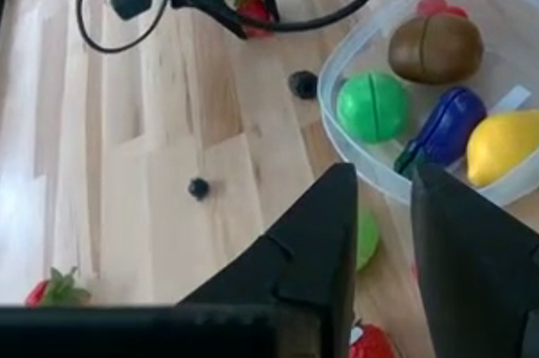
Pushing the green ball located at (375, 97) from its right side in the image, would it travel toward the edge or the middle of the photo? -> the middle
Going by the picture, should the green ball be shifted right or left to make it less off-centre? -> left
